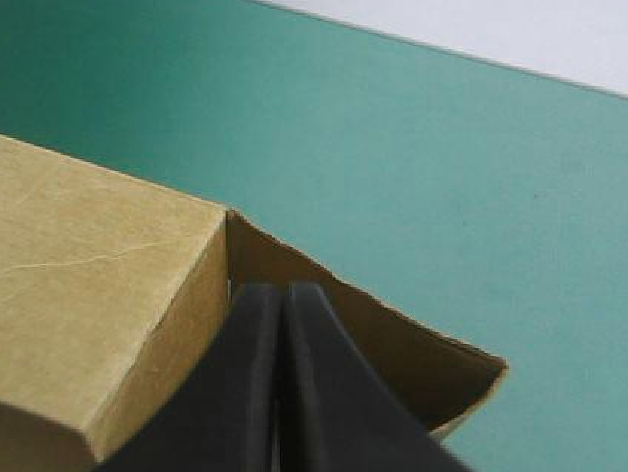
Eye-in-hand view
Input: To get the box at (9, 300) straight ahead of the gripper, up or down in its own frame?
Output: down
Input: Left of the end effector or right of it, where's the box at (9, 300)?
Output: left
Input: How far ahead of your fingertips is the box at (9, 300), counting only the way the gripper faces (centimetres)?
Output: 7.0
